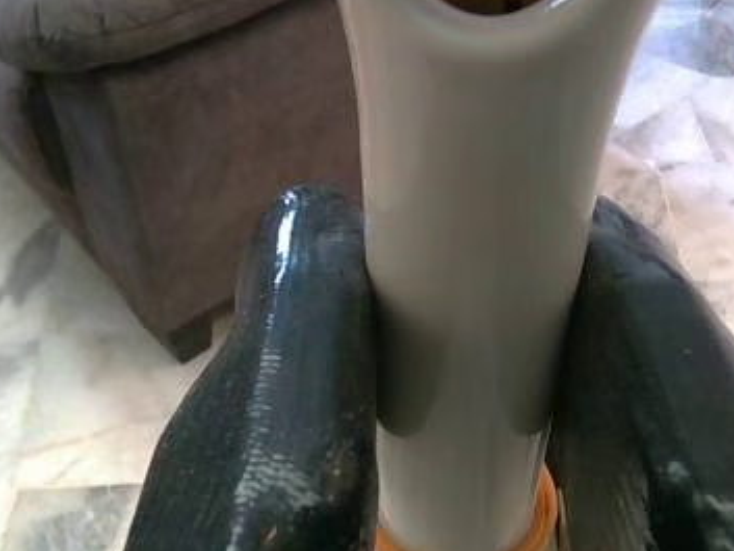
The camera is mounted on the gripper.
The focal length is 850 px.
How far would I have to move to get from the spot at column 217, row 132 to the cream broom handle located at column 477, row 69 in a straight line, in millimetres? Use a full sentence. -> The estimated distance from the cream broom handle located at column 477, row 69 to the spot at column 217, row 132 is 875 mm.
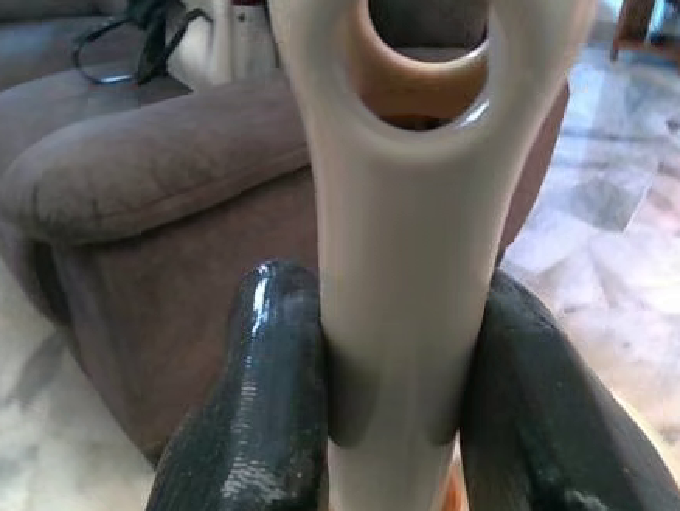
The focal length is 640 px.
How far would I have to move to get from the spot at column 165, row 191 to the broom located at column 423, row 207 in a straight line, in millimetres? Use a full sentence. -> The estimated distance from the broom located at column 423, row 207 to the spot at column 165, row 191 is 670 mm.
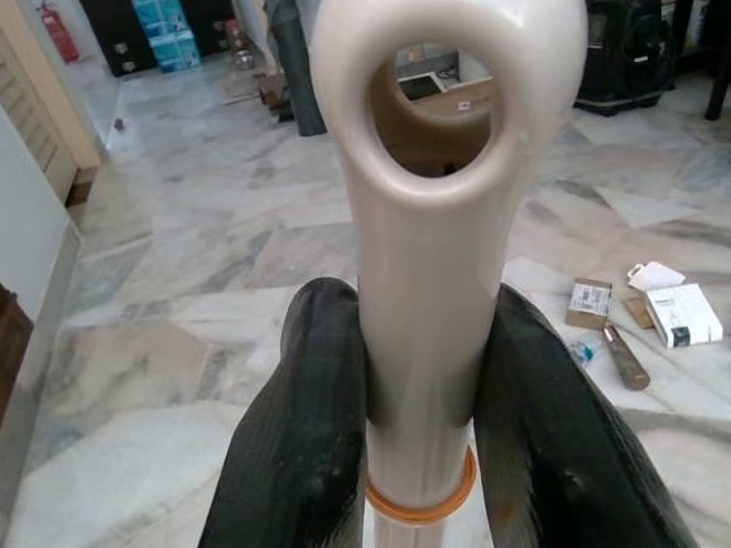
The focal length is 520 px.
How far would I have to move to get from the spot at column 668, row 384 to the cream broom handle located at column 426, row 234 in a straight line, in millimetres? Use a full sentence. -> The estimated distance from the cream broom handle located at column 426, row 234 to the spot at column 668, row 384 is 1091 mm.
